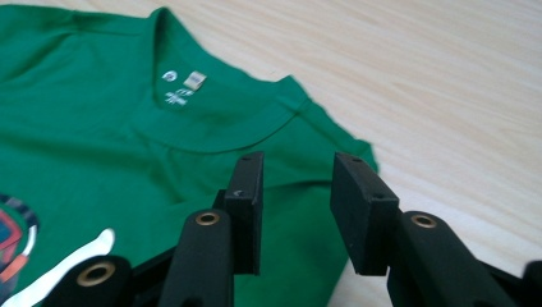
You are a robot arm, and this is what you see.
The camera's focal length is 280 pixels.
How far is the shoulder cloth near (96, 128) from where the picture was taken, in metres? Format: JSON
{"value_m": 0.178}
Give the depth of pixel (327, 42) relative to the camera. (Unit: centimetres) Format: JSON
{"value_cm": 22.1}
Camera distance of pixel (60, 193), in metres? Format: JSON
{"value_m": 0.158}
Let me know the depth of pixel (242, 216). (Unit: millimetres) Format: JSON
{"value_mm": 73}
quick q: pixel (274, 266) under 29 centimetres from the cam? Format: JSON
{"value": true}
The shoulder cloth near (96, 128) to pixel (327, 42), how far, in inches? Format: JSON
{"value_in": 7.0}
